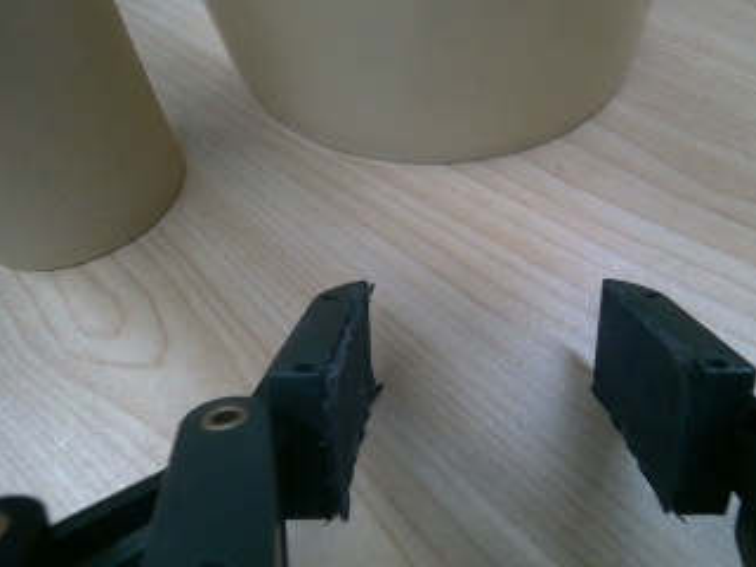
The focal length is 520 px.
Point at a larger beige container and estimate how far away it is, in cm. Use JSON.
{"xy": [435, 81], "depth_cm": 12.2}
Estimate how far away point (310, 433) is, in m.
0.066
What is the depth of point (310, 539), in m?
0.094
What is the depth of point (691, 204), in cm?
13.6
